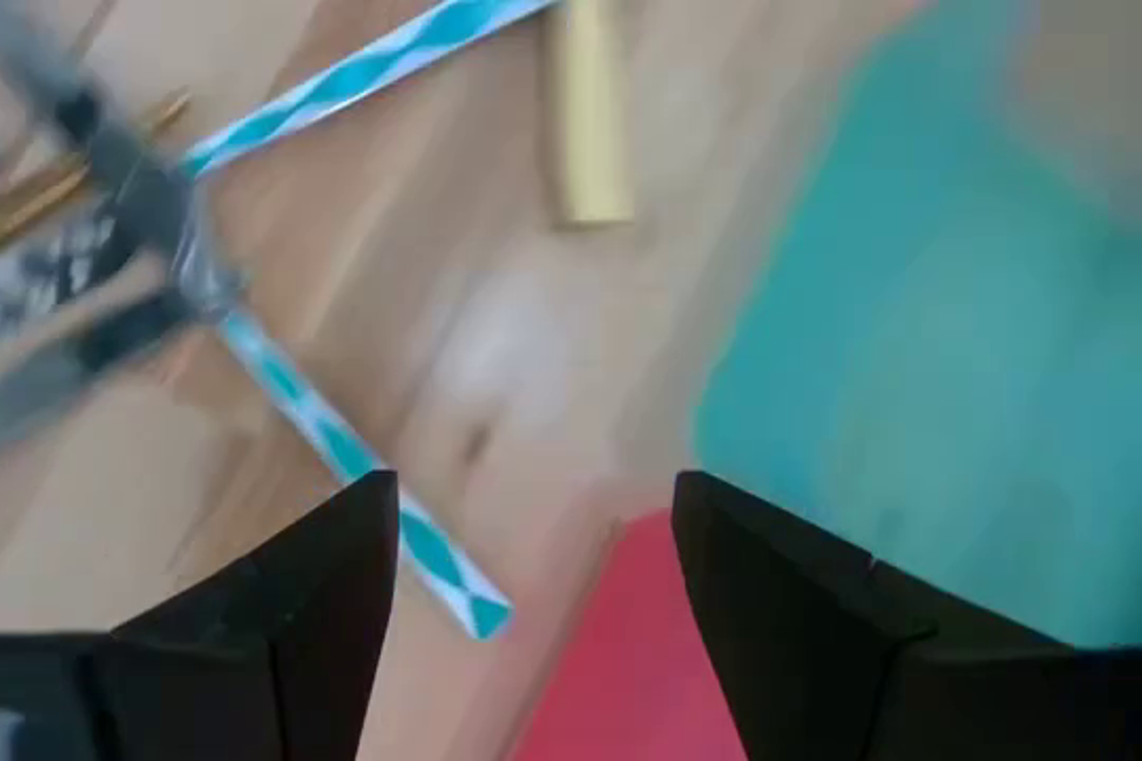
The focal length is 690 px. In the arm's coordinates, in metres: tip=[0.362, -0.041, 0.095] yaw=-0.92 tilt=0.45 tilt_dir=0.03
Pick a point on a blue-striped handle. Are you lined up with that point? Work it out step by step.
Blue-striped handle: pixel (343, 453)
Going straight down, the gripper lands at: (415, 444)
Error right in the picture: about -0.022 m
Error up in the picture: about -0.002 m
Picture right, in the arm's axes = (cos(yaw), sin(yaw)) = (cos(-0.92), sin(-0.92)) = (0.606, -0.796)
Picture up, in the arm's axes = (-sin(yaw), cos(yaw)) = (0.796, 0.606)
Move = error right * picture right + error up * picture up = -0.022 * (0.606, -0.796) + (-0.002) * (0.796, 0.606) = (-0.015, 0.016) m
Goal = tip + move = (0.362, -0.041) + (-0.015, 0.016) = (0.347, -0.025) m
Distance to move = sqrt((-0.015)^2 + 0.016^2) = 0.022 m
Lined up (within 0.02 m)? 0.022 >= 0.02, so no
